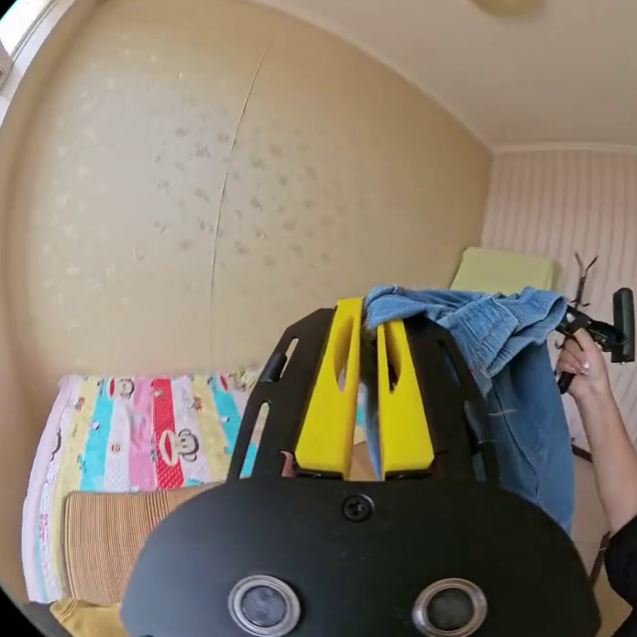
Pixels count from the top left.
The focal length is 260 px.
[request] Report the depth value at the spot at <212, 333>.
A. 0.31 m B. 0.90 m C. 1.52 m D. 0.53 m
[reply] C
[request] How far is the spot at <242, 243> away from the spot at <206, 328>?
A. 1.06 m B. 0.54 m C. 0.76 m
[reply] B
[request] how far away is the spot at <296, 113> from the camera in this shot
A. 1.29 m B. 2.45 m
[reply] A
[request] Please give distance of the spot at <212, 333> from the spot at <235, 302>.
A. 0.23 m B. 0.51 m
[reply] A
